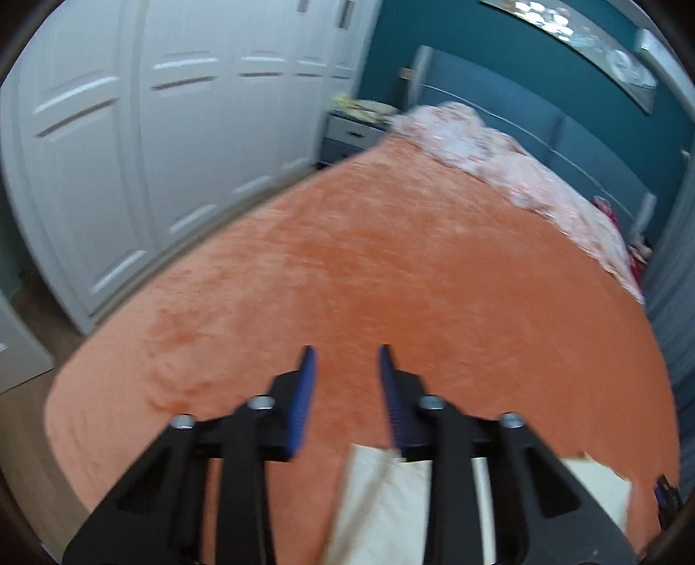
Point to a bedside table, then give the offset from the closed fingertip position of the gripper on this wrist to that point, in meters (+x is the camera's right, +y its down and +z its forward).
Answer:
(352, 125), offset (0.042, -1.028, 1.335)

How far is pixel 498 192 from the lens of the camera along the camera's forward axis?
3.323 feet

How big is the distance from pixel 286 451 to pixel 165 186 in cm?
107.2

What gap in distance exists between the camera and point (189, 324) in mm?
296

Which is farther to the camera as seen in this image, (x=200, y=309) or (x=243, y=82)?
(x=243, y=82)

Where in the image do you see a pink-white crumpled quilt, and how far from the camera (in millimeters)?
(499, 160), 1017 millimeters

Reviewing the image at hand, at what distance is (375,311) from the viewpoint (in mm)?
385

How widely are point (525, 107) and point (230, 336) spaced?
6.019 feet

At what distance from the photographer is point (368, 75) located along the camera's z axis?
1478 mm

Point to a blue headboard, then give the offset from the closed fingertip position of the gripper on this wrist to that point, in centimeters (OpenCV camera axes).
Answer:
(543, 125), offset (119.7, -99.9, 94.2)

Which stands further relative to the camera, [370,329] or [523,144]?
[523,144]

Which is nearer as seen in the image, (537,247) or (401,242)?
(401,242)

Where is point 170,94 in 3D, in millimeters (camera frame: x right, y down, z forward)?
(-581, -637, 581)

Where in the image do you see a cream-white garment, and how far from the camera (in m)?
[378, 509], 0.201 m

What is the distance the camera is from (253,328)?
318 mm

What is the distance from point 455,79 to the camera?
45.93 inches

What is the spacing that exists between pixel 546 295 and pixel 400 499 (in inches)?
23.41

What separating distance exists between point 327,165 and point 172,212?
44.34 inches

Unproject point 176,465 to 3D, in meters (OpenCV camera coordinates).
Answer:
(-0.044, 0.047, 0.048)

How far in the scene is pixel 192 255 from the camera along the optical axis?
0.376 metres

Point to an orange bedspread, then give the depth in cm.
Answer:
[369,277], 43.4 cm

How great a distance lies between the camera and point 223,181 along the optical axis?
108.5 cm
